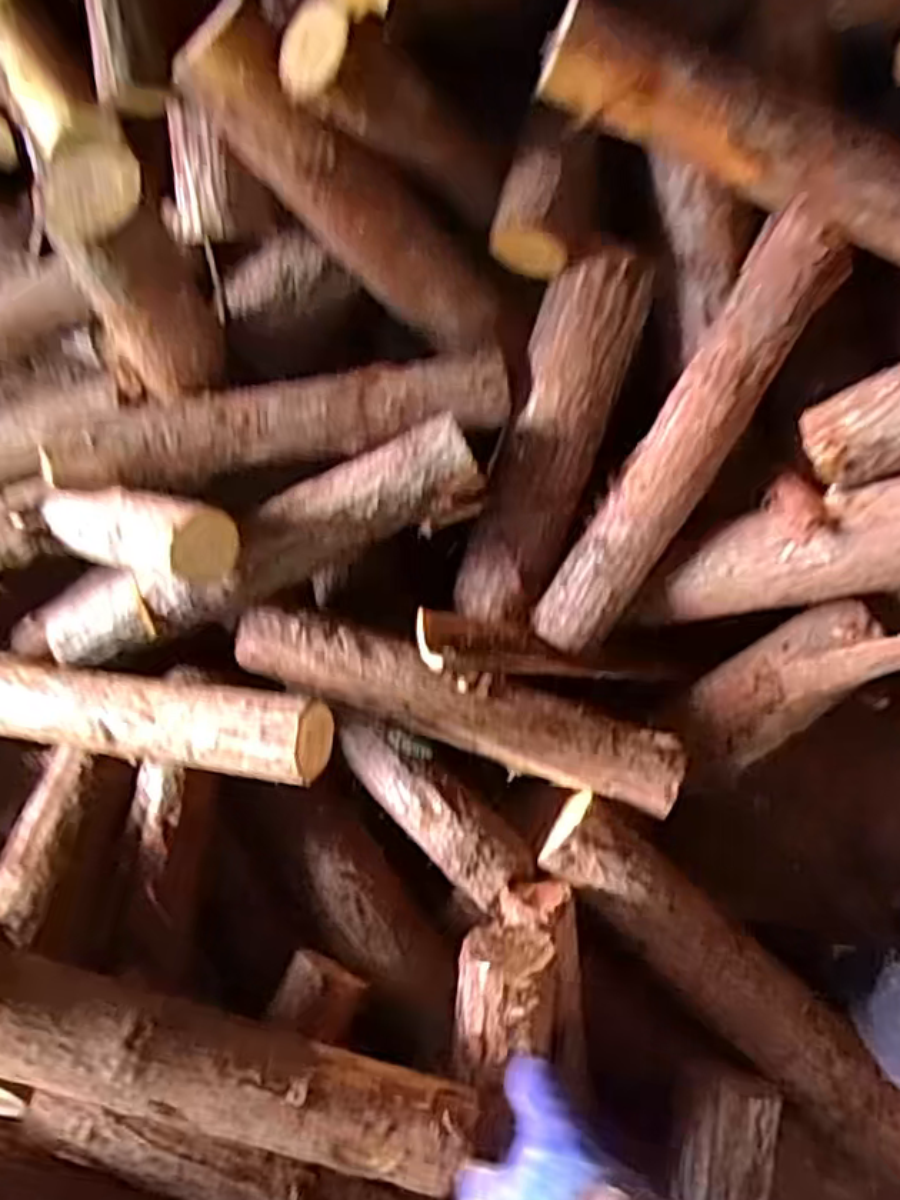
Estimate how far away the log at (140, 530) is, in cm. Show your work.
Edges: (40, 514), (239, 550)
Physical span ≈ 21.6 cm
Span in the image = √((239 − 40)² + (550 − 514)²) = 202 px
Focal length ≈ 900 px
Distance = focal length × physical span / span in the image = 900 × 21.6 / 202 = 96.2 cm
